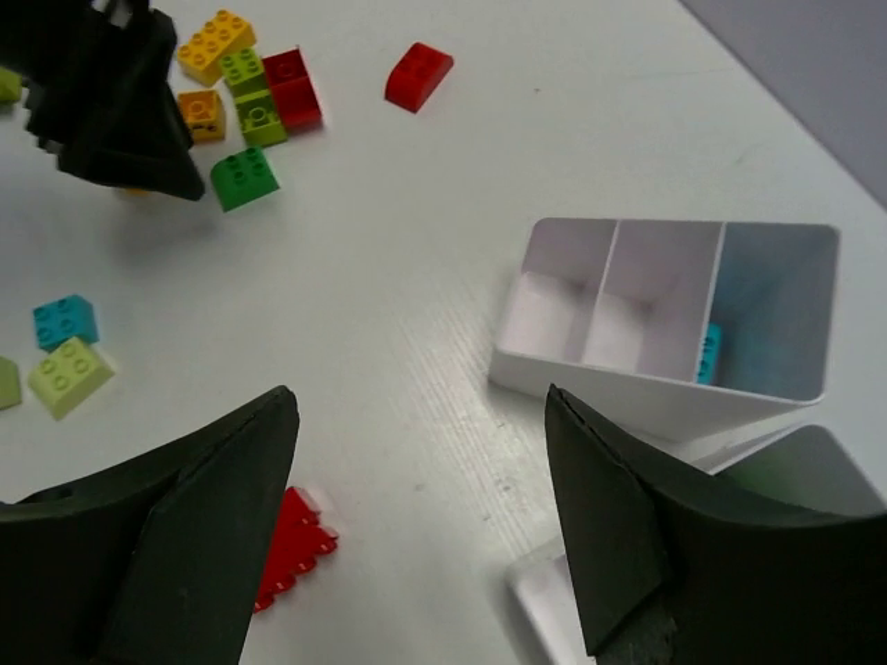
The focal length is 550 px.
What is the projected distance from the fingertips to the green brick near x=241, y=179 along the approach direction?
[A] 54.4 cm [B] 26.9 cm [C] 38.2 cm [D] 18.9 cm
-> B
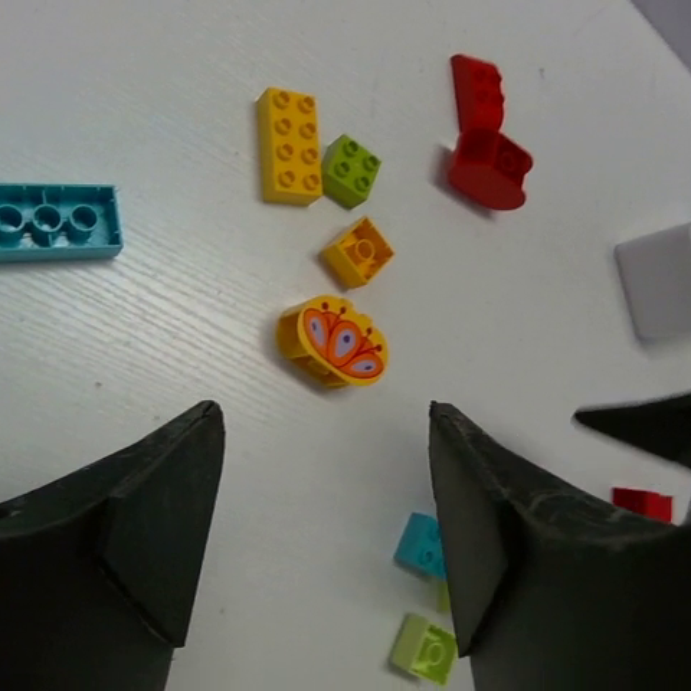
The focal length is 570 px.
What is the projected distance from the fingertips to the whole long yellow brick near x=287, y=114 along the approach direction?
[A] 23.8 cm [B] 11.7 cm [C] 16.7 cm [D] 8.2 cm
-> A
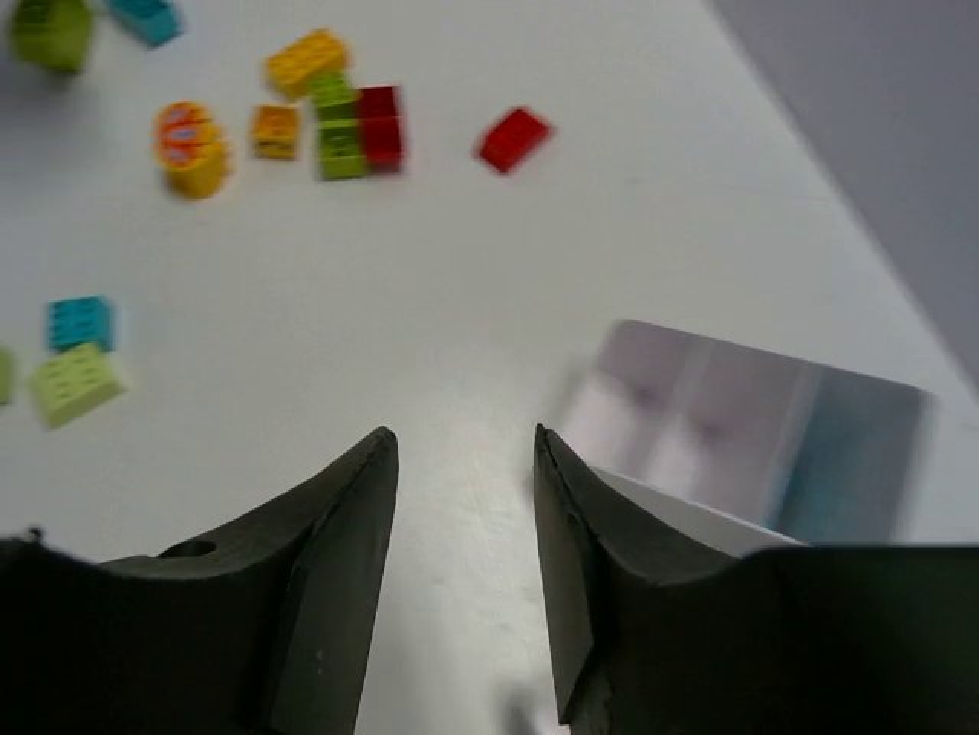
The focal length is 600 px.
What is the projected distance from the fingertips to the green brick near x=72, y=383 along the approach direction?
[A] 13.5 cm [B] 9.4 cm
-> A
